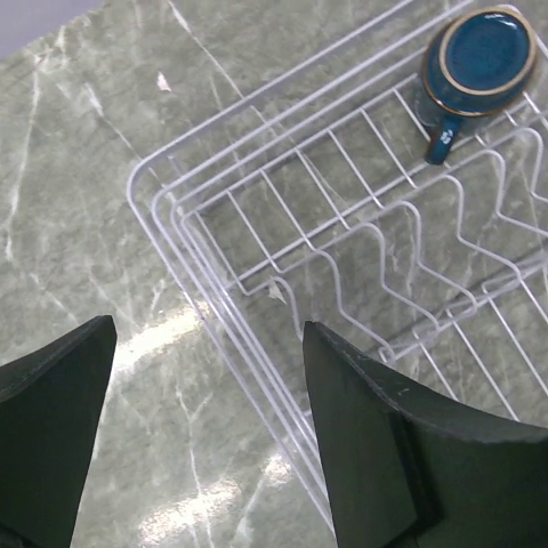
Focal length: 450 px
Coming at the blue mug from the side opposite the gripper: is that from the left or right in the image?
right
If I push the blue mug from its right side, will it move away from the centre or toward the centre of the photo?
toward the centre
